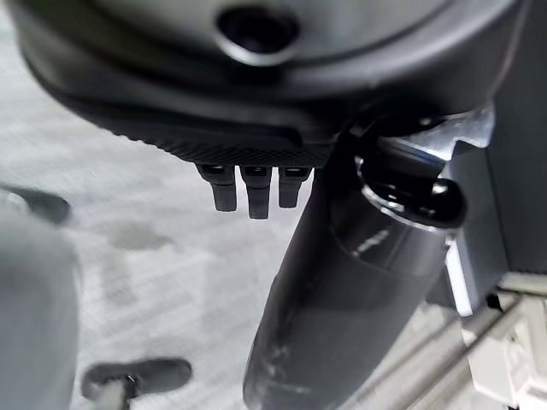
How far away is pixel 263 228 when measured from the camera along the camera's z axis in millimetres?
664

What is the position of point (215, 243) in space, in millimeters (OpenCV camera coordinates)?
(-163, 67, 604)

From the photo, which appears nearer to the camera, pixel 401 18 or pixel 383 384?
pixel 401 18

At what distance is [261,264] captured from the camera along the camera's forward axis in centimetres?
65.7

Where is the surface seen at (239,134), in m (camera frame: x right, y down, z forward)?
(-0.012, -0.020, 0.066)

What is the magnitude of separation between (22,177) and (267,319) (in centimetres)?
59.6

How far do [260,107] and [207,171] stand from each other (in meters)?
0.074

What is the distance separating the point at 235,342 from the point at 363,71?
2.197 ft

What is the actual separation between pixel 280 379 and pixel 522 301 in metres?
1.279

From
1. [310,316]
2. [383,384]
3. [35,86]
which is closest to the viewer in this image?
[310,316]

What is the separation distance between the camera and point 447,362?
0.968m

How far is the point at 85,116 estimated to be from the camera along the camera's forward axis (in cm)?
6.1

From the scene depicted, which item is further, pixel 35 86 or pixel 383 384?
pixel 383 384

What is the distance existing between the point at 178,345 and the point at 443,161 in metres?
0.635

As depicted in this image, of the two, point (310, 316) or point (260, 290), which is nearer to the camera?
point (310, 316)

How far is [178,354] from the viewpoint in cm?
55.7

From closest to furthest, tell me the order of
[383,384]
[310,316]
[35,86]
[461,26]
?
[461,26], [310,316], [35,86], [383,384]

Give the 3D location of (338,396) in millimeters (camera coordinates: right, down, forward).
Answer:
(15, 51, 73)

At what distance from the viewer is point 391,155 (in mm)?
58

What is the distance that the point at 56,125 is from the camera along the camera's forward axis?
0.480 m

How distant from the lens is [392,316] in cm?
6.0

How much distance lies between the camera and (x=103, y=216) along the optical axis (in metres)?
0.505

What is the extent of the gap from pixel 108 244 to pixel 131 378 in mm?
259
